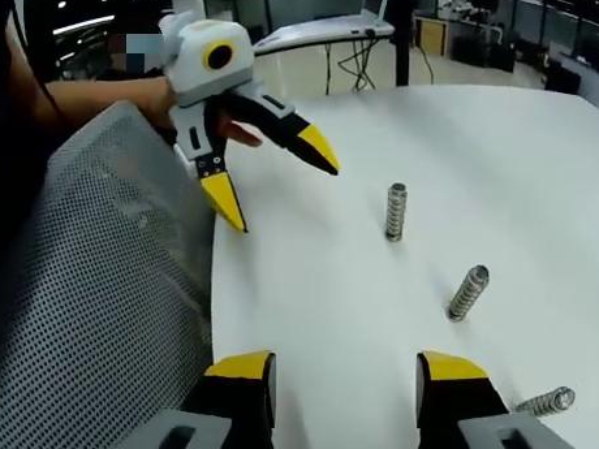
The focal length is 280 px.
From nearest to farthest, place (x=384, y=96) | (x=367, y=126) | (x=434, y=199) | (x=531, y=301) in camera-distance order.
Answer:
(x=531, y=301) → (x=434, y=199) → (x=367, y=126) → (x=384, y=96)

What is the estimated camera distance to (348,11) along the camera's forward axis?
3.859 meters

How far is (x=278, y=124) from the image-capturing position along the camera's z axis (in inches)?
9.16

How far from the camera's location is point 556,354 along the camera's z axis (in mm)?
124

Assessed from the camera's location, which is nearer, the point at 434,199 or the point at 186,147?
the point at 186,147

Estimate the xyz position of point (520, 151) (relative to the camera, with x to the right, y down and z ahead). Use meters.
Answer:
(0.336, -0.120, 0.317)

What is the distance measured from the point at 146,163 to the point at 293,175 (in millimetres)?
180

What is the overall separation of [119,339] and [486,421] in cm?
21.4

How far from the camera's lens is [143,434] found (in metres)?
0.047

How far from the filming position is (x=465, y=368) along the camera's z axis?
77mm

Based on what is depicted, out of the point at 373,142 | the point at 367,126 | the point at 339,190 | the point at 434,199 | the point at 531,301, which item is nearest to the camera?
the point at 531,301

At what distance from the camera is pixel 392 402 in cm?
14.5

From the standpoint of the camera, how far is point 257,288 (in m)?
0.235

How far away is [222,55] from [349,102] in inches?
14.77

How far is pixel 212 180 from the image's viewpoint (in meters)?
0.205

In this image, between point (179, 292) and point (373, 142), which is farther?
point (373, 142)

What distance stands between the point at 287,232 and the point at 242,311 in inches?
3.65

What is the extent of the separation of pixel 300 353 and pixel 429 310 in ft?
0.337

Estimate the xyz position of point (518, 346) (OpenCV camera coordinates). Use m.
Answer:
(0.161, 0.092, 0.143)

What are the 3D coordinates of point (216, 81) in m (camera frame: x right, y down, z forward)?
(-0.074, -0.121, 0.206)

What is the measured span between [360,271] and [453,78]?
3.940 m

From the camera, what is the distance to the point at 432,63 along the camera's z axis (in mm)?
3570

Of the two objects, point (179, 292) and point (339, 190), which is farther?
point (339, 190)
